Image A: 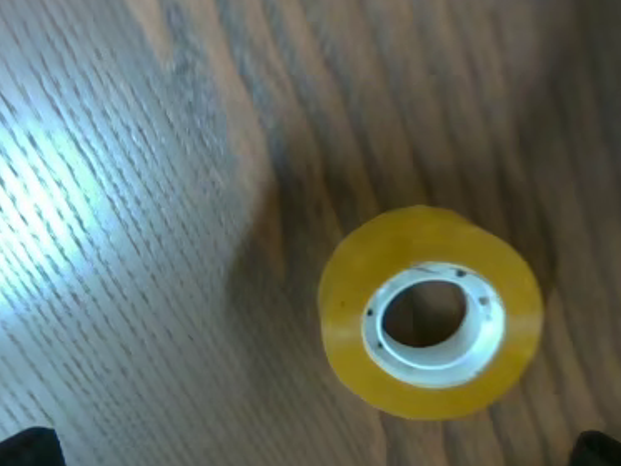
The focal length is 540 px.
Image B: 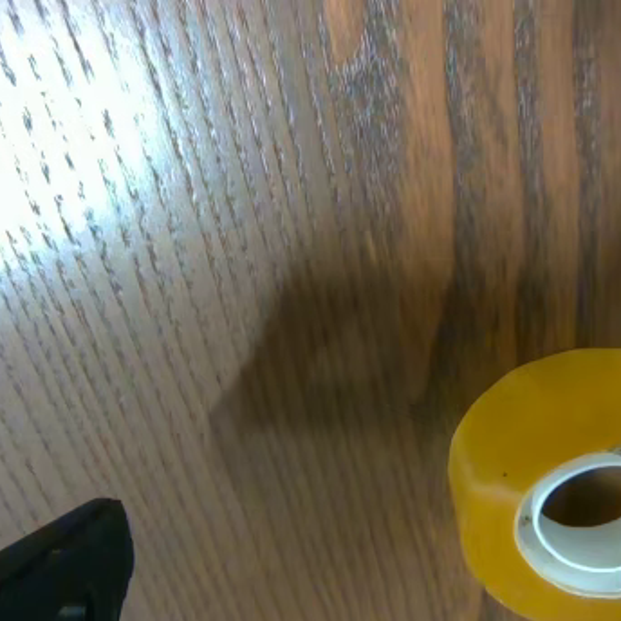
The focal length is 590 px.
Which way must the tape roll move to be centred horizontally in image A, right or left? left
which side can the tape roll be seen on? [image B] right
